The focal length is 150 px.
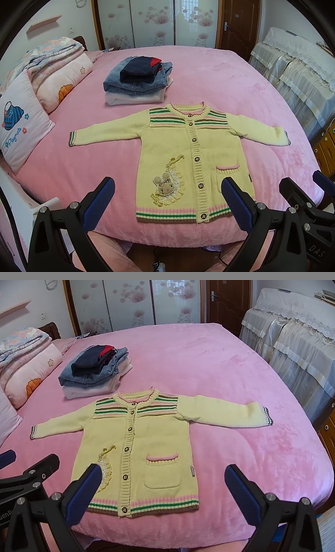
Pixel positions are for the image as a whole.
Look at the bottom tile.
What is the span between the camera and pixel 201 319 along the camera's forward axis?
73.01 inches

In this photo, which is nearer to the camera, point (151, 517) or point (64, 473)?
point (151, 517)

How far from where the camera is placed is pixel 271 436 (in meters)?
0.348

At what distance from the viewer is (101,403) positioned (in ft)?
1.568

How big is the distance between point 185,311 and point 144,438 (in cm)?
216.7

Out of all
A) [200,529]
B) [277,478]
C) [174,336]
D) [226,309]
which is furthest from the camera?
[226,309]

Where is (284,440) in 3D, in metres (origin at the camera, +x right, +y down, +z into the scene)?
(0.350, 0.067, 0.330)

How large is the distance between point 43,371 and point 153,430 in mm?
984

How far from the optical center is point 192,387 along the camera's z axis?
1.716 feet

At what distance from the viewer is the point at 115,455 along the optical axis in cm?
34.2

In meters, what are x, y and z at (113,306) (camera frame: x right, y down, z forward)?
(-0.807, -1.693, 1.666)

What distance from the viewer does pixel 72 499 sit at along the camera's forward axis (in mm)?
61

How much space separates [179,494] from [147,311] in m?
2.314

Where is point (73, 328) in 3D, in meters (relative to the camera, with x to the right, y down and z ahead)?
(-1.580, -1.515, 1.800)

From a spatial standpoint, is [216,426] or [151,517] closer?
[151,517]

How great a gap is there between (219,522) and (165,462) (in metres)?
0.184

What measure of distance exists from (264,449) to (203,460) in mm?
178

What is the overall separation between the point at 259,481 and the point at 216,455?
0.422 ft

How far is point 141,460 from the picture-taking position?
327mm

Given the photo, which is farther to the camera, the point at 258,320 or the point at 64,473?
the point at 258,320

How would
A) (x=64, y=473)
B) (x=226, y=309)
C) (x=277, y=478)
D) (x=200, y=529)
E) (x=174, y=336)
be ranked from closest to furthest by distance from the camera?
(x=200, y=529) → (x=277, y=478) → (x=64, y=473) → (x=174, y=336) → (x=226, y=309)

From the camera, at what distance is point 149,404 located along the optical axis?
0.464 m

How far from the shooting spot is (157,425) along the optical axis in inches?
15.75
